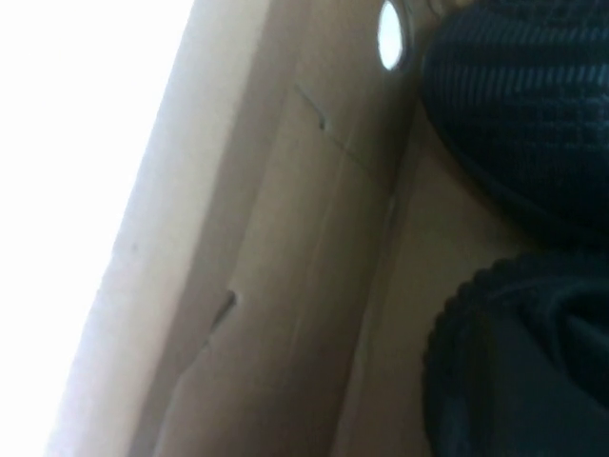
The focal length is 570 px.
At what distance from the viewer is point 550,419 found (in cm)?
6.5

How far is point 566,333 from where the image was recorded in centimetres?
9.9

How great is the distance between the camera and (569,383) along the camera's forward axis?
0.078m

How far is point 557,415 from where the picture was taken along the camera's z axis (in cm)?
6.6

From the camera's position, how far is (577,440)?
0.058 meters

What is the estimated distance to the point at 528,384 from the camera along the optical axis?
0.254 feet

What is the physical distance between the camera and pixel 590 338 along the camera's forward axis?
0.096 m

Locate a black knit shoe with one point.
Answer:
(523, 106)

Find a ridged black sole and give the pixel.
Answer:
(504,372)

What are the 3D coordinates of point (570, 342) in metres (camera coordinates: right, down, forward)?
(0.046, 0.018, 0.096)

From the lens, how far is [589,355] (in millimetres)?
92
